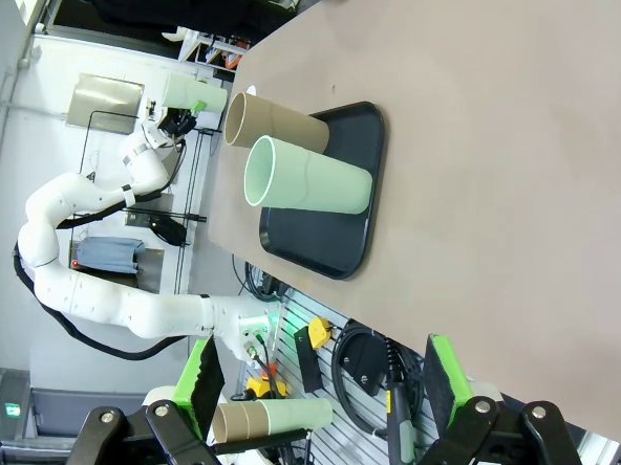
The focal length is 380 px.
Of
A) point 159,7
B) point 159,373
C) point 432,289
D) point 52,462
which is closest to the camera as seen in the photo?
point 432,289

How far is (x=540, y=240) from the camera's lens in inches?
12.02

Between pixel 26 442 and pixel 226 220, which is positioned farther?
pixel 26 442

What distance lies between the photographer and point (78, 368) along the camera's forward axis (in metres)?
3.79

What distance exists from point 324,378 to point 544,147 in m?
0.66

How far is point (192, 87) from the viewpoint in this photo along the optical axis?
35.58 inches

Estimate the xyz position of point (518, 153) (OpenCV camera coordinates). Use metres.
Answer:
(0.205, -0.079, 0.332)

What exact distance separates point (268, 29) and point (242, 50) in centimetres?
70.5

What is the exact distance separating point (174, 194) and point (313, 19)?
3663 mm

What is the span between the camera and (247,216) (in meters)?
0.89

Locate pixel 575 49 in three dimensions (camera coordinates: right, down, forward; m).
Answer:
(0.255, -0.179, 0.274)

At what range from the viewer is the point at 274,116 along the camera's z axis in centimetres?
55.6

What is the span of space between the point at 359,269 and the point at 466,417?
436mm

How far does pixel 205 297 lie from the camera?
3.209ft

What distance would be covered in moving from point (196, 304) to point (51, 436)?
487.3 cm

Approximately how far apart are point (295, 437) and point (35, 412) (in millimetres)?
4927

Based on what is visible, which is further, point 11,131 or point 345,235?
point 11,131

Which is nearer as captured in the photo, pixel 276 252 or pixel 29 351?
pixel 276 252

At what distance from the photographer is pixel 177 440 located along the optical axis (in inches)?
3.23

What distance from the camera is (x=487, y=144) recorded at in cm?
36.6

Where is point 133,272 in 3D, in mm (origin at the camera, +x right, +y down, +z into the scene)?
(-1922, 430, 3821)

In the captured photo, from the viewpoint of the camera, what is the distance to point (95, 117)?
3.52 meters

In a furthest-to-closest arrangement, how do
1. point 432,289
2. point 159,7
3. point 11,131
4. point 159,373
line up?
point 159,373 → point 11,131 → point 159,7 → point 432,289
